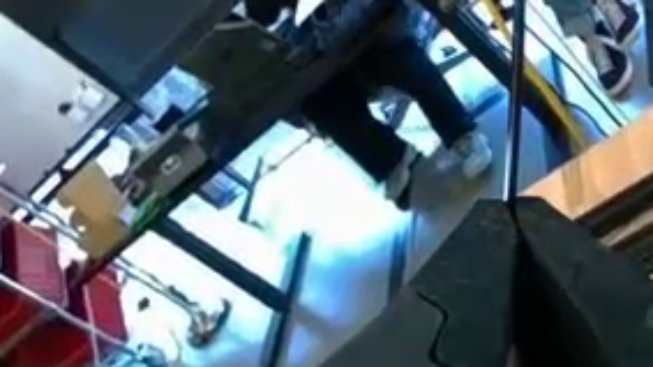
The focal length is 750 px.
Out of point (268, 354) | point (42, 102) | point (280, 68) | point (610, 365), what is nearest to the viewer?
point (610, 365)

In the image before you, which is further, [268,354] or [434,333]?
[268,354]

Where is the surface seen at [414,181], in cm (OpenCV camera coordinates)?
(35.6, -1.2, 300.1)

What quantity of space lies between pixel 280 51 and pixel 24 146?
6.088ft

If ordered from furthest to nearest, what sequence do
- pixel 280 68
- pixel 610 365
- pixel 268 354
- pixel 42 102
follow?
pixel 42 102 → pixel 268 354 → pixel 280 68 → pixel 610 365

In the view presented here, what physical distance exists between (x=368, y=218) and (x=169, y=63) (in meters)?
1.30

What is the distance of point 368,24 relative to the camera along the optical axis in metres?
1.94

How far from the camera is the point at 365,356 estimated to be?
0.06 meters

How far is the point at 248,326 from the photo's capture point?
3.40m

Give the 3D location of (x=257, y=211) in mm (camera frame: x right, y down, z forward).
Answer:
(-360, 141, 4213)

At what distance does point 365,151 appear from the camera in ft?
9.83

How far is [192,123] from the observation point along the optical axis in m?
2.43

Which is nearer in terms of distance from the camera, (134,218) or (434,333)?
(434,333)

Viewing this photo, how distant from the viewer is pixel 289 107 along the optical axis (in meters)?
2.19

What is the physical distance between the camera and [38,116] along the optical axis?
3.71 metres

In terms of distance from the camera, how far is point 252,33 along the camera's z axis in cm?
248.3

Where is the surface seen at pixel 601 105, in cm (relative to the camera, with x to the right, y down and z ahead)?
(84.6, -23.9, 220.5)

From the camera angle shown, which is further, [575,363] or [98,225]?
[98,225]

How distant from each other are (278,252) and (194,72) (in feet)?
4.20

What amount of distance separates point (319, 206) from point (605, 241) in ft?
9.71

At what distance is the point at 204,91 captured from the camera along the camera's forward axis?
110.34 inches

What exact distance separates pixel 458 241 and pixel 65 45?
3866mm

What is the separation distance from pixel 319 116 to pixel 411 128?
37.0cm
